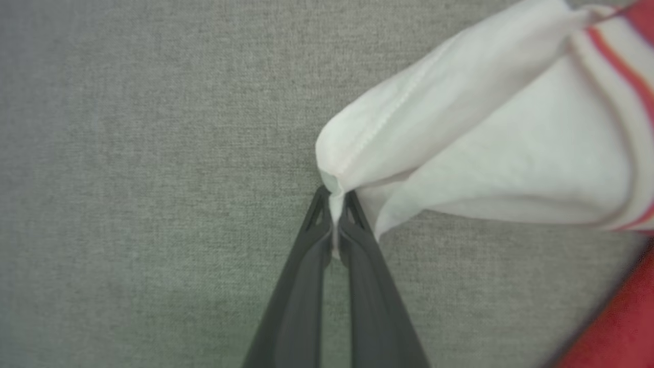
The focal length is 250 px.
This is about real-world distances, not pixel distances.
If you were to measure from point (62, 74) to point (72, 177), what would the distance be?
5.4cm

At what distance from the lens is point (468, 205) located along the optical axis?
3.72 inches

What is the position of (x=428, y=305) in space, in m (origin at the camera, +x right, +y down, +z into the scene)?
(0.040, 0.052, 0.097)

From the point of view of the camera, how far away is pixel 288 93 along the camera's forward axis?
0.342ft

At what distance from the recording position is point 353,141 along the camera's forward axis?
0.098m

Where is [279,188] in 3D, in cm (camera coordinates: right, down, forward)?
(-1.9, 0.5, 10.3)

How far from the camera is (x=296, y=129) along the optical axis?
0.103m

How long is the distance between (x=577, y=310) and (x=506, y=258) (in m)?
0.036

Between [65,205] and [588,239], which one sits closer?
[588,239]

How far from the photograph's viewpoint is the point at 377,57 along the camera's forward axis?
0.102 m

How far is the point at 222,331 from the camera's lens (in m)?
0.104

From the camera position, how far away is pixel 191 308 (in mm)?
105

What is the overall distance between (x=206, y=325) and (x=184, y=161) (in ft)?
0.233

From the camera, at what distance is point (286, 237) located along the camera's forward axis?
102 mm

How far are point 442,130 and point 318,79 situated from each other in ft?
0.177

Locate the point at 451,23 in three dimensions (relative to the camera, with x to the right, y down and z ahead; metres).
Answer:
(0.051, -0.062, 0.100)

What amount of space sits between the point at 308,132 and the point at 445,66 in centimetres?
5.9

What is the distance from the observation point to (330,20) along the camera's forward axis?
10.5 cm

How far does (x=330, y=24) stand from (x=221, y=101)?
57mm
